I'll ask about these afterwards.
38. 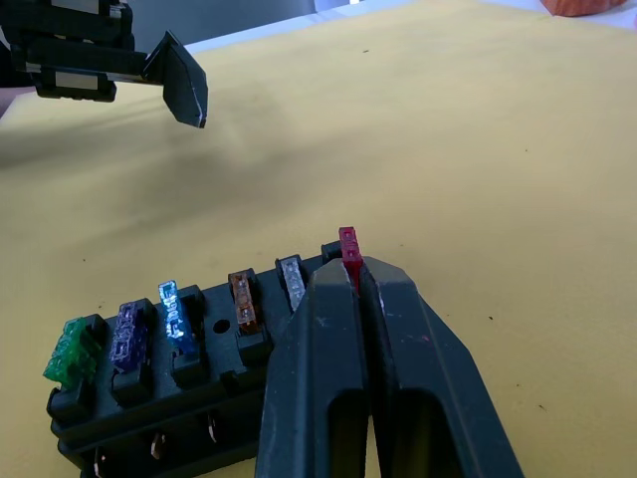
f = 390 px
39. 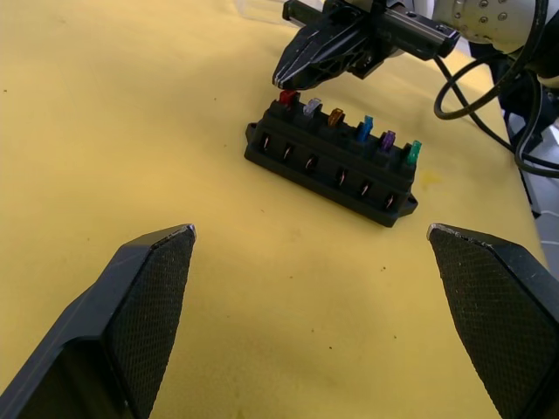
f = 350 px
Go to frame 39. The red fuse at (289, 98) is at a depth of 192 mm.
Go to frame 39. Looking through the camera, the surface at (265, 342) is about 139 mm away.
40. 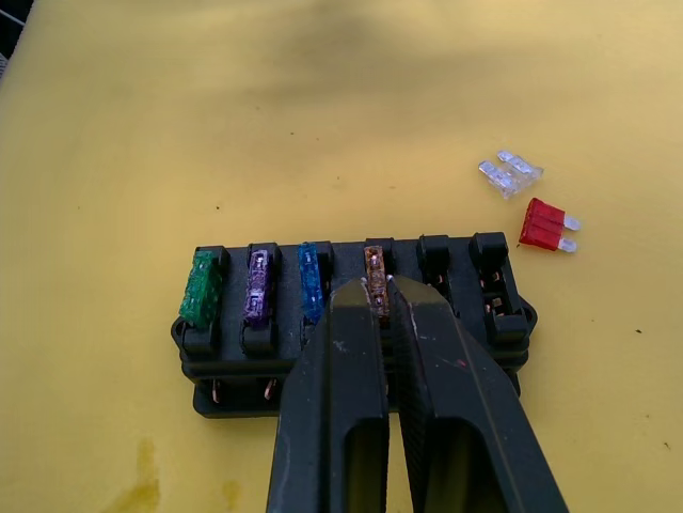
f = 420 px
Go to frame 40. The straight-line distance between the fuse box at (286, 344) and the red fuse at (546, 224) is 103 mm.
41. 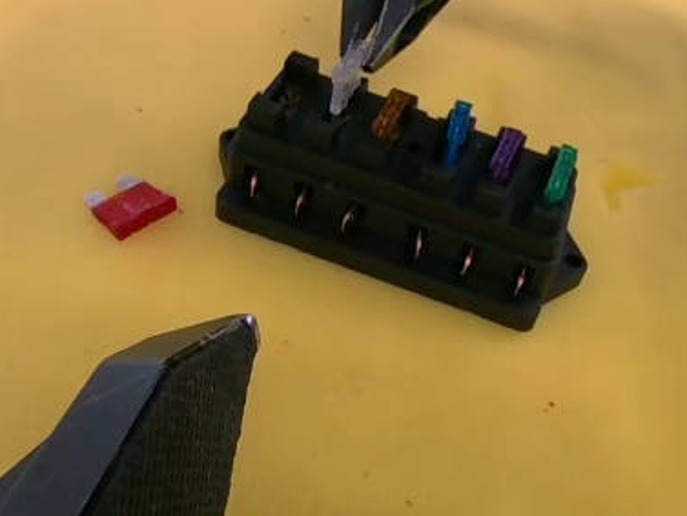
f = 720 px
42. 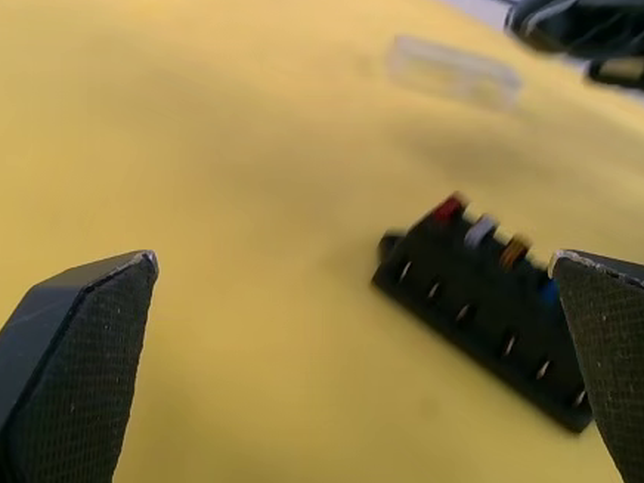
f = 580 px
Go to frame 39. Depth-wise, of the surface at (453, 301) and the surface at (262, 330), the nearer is the surface at (453, 301).
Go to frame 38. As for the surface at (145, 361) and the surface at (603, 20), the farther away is the surface at (603, 20).
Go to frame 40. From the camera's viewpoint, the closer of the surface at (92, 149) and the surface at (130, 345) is the surface at (130, 345).
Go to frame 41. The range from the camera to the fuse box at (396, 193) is 188 mm.
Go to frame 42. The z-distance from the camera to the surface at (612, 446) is 88 mm.
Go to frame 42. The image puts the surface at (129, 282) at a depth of 88 mm.
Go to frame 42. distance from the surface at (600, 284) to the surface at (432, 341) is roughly 147 mm
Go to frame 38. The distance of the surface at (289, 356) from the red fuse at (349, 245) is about 59 mm.
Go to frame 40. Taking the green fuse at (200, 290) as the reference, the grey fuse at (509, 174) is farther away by 54 mm.
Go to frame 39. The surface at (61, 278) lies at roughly 134 mm from the camera.
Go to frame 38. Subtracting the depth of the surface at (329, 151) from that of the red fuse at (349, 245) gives -124 mm.
